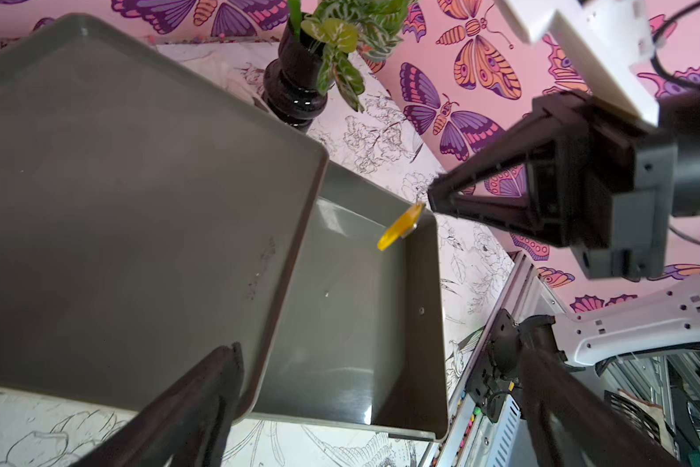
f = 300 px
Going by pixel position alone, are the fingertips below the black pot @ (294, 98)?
yes
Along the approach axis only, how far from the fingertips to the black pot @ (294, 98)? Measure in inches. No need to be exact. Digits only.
16
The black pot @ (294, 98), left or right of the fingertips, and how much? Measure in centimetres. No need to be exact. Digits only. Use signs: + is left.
13
